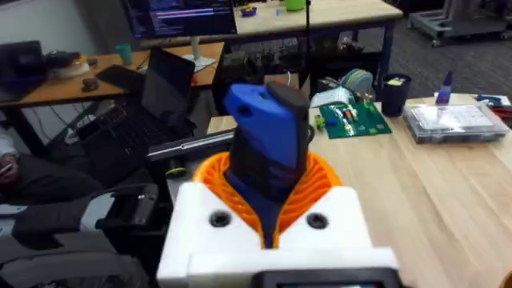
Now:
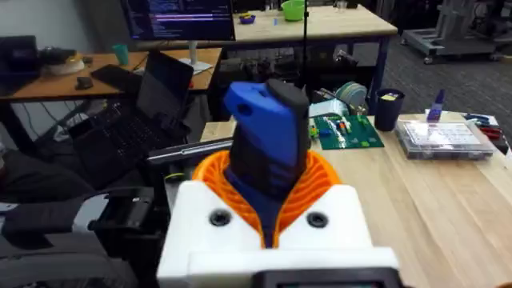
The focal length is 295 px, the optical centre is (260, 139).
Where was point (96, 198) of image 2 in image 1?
[102, 197]
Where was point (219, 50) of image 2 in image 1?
[222, 44]
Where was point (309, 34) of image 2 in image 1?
[312, 23]
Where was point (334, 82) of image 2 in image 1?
[339, 70]
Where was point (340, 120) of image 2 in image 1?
[346, 108]
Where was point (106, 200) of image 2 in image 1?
[113, 198]
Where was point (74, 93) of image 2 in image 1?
[81, 95]
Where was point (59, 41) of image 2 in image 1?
[64, 44]
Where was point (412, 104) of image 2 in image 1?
[420, 88]
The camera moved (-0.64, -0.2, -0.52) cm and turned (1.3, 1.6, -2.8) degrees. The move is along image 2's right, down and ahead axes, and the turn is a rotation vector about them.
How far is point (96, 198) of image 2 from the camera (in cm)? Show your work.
Same point in image 1: (102, 197)
Lens distortion: small
Corrected for the turn = (102, 197) rotated by (-1.3, -1.6, 2.8) degrees = (88, 197)
Disparity in x = 88 − 96 = -8 px, too small to triangulate
Depth by eye ≈ 38.9 cm
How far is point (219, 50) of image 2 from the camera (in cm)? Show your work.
Same point in image 1: (222, 44)
Lens distortion: small
Corrected for the turn = (222, 44) rotated by (-1.3, -1.6, 2.8) degrees = (218, 49)
Disparity in x = 218 − 219 = -1 px, too small to triangulate
Depth by eye ≈ 187.8 cm
